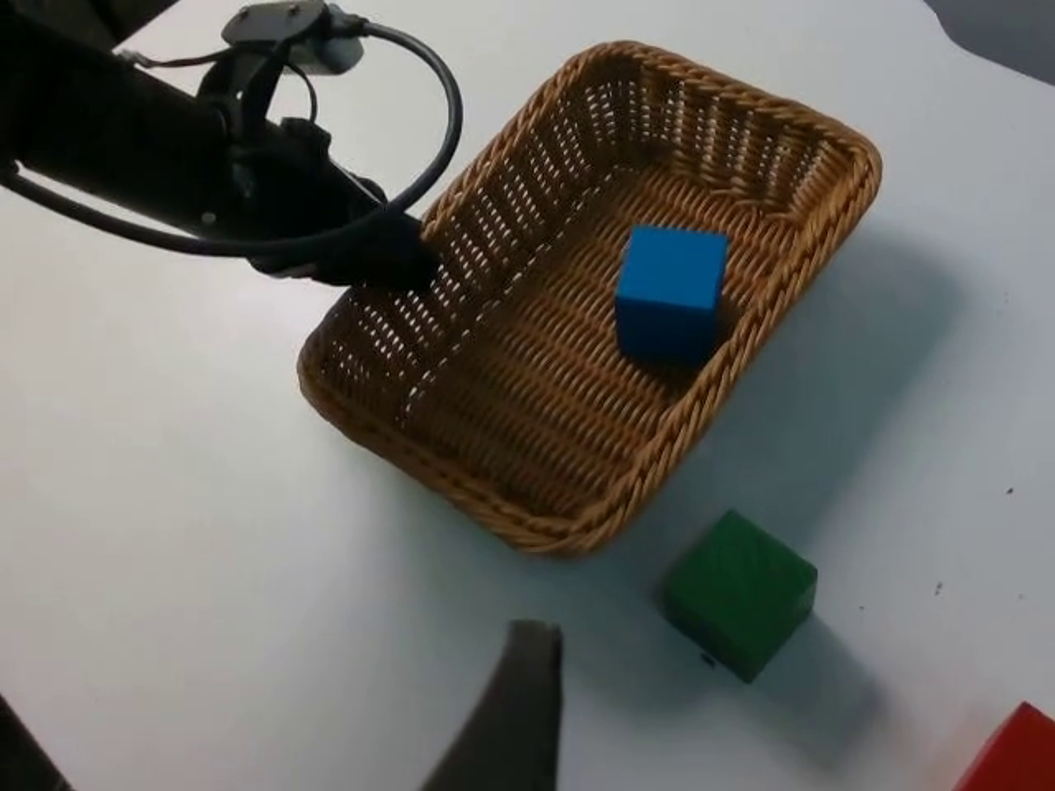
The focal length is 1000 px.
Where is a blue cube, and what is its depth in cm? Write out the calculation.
Pixel: (671, 292)
Edges: (660, 361), (676, 230)
Apparent span = sqrt((676 - 660)^2 + (361 - 230)^2) = 132 px
True span: about 7.1 cm
Depth = focal length * true span / apparent span = 1000 * 7.1 / 132 = 53.8 cm
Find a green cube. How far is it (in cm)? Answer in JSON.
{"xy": [742, 595], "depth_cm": 43.8}
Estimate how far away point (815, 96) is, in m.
0.651
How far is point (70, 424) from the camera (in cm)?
60.6
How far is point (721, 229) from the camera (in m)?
0.600
